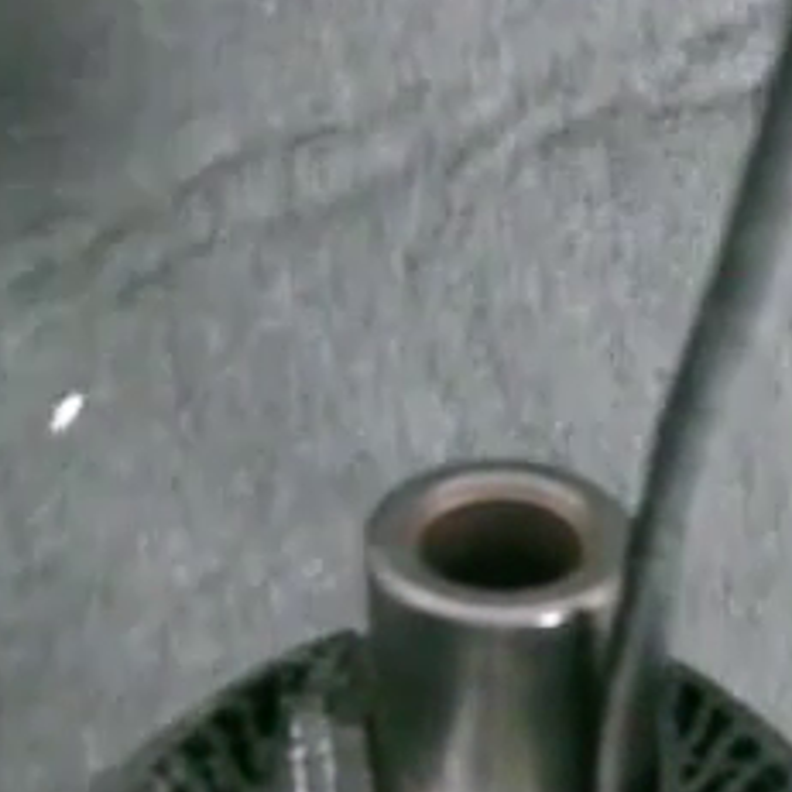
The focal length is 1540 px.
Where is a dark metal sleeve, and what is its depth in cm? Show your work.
Location: (481, 687)
Endpoints: (372, 720), (594, 720)
Size in the image = 594 - 372 = 222 px
Actual size ≈ 1.6 cm
Distance from the camera = focal length · actual size / size in the image = 1540 · 1.6 / 222 = 11.1 cm
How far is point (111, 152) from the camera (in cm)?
18.2
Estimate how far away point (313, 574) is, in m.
0.211
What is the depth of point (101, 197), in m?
0.185
